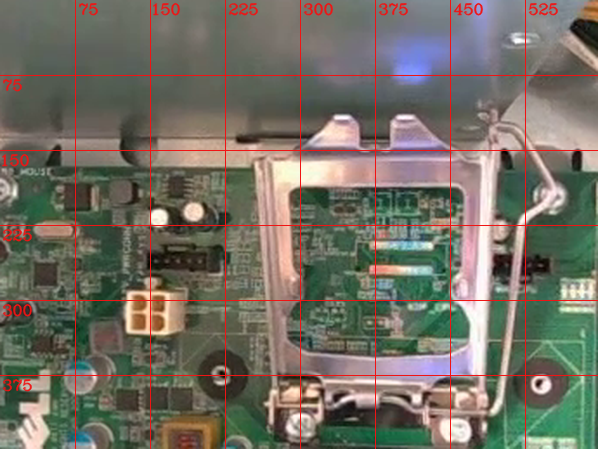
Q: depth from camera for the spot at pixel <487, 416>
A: ~15.2cm.
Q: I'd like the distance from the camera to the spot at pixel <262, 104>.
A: ~13.9cm.
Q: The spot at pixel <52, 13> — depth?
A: ~9.2cm.
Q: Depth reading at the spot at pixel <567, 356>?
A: ~15.4cm.
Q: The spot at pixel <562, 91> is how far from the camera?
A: ~16.8cm.
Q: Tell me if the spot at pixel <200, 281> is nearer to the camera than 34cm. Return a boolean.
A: True
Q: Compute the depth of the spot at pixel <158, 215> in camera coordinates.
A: ~15.7cm.
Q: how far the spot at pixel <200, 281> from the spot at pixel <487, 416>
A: ~7.4cm.
